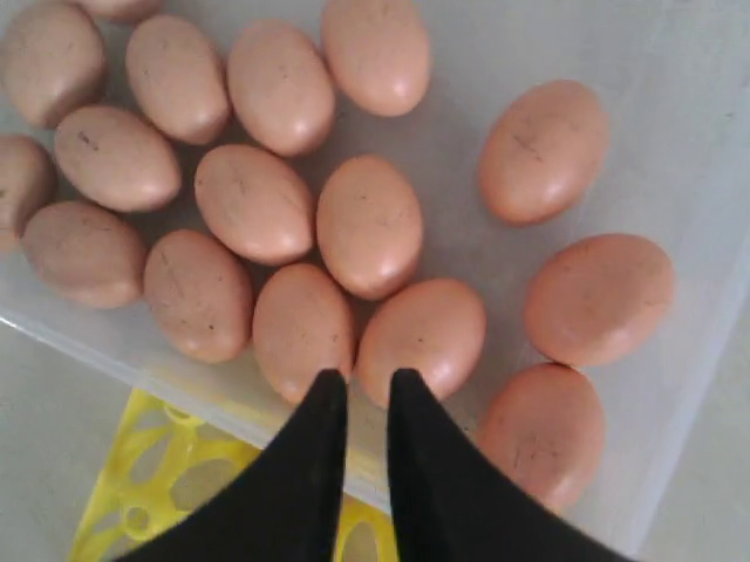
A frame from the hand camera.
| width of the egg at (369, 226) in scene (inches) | 1.6 |
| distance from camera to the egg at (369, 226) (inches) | 8.2 |
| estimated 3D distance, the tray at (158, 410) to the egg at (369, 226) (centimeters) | 11.9 |
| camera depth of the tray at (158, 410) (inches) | 9.4 |
